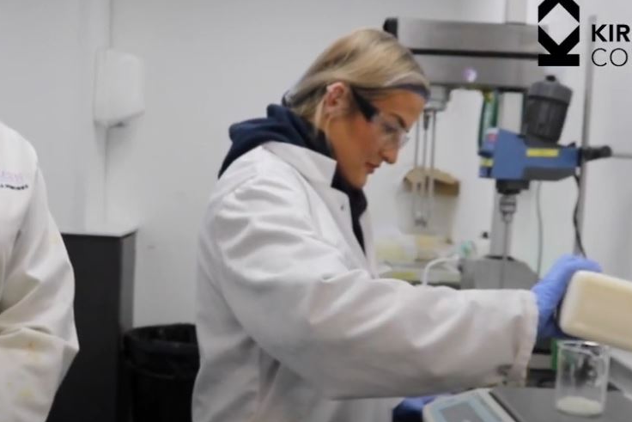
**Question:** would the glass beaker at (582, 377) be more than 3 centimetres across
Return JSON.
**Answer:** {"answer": true}

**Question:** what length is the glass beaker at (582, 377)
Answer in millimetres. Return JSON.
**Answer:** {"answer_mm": 98}

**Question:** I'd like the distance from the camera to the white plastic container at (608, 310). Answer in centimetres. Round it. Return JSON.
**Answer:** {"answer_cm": 125}

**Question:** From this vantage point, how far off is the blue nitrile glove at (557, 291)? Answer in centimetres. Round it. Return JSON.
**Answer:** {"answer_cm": 129}

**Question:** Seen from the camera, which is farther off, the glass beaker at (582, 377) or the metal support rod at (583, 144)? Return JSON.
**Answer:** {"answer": "metal support rod"}

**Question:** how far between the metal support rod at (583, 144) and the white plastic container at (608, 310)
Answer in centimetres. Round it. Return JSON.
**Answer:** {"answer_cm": 77}

